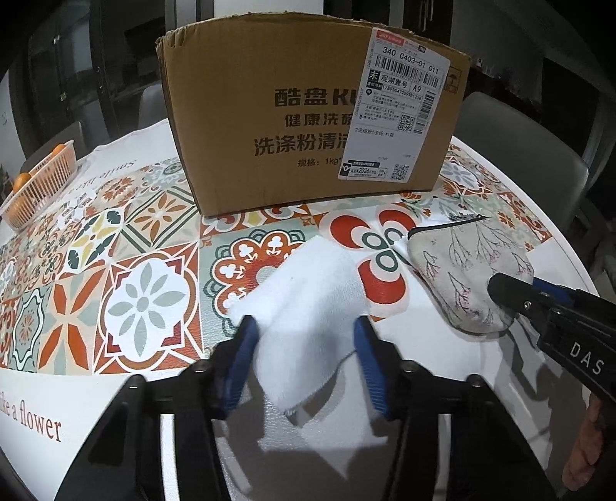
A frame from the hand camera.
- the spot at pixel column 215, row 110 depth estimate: 0.116 m
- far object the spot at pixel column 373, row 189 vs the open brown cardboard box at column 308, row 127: The spot at pixel column 373, row 189
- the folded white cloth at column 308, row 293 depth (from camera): 0.126 m
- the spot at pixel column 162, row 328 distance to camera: 0.123 m
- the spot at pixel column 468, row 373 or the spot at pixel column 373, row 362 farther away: The spot at pixel column 468, row 373
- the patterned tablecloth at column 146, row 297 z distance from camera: 0.136 m
